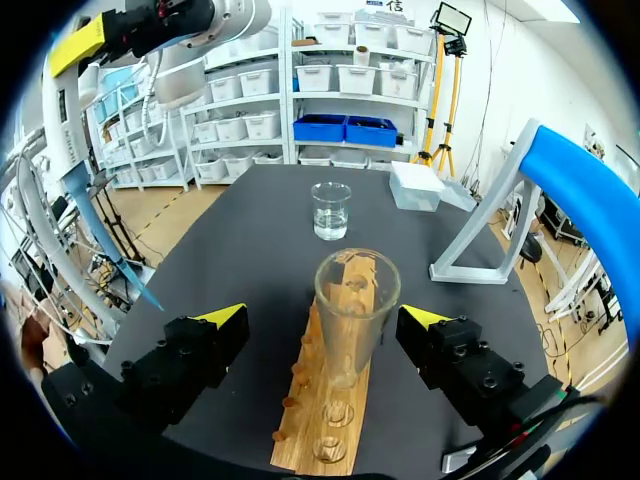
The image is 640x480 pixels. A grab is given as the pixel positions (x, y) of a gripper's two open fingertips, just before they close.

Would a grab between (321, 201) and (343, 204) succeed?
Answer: No

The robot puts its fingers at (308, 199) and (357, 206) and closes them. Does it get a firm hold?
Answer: Yes

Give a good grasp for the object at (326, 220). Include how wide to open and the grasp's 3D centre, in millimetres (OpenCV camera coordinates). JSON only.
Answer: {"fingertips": [[306, 206], [356, 207]], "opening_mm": 84, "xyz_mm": [12, -44, 353]}

